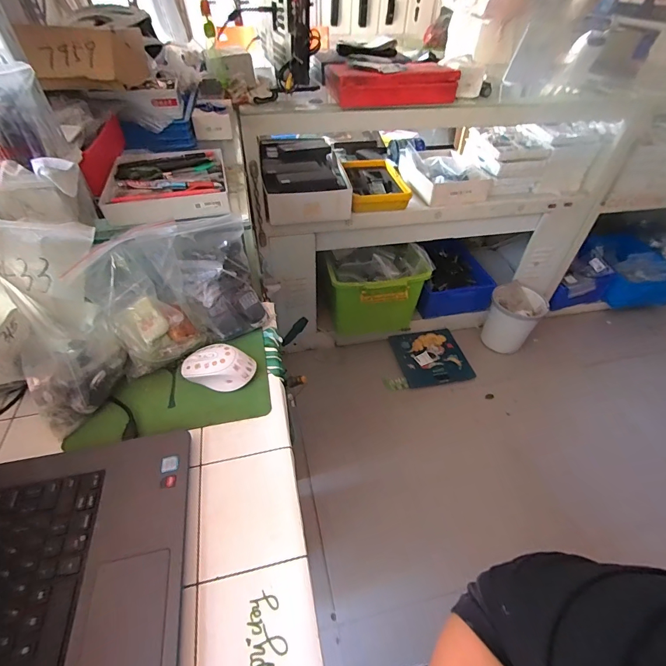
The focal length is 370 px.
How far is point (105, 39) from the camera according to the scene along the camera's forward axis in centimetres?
56.6

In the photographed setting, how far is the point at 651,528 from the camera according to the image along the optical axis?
4.046ft

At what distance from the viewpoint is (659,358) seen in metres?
1.641

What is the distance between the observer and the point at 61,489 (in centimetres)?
39.2

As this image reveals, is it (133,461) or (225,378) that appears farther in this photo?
(225,378)

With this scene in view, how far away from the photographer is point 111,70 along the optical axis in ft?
1.858

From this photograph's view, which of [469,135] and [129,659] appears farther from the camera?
[469,135]

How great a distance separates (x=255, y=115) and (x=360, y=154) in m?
0.597

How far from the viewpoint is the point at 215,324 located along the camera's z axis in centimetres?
55.2

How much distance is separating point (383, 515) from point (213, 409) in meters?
0.895

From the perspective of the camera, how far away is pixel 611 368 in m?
1.648

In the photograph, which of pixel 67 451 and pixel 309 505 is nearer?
pixel 67 451

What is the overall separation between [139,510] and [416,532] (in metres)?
1.003

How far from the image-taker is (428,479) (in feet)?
4.050

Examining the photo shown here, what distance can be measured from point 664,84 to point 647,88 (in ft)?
0.207

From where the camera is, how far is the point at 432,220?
1223mm

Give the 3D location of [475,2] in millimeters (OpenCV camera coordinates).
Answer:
(521, -1210, 1344)

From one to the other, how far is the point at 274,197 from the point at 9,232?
741 millimetres

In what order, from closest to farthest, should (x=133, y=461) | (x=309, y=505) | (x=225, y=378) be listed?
1. (x=133, y=461)
2. (x=225, y=378)
3. (x=309, y=505)

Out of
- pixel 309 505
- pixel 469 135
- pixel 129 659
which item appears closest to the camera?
pixel 129 659

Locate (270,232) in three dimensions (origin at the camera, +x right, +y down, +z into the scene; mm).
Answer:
(-190, -306, 1123)

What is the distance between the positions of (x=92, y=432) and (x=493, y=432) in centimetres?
120.5

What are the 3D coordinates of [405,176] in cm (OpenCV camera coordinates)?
(25.5, -54.9, 129.3)
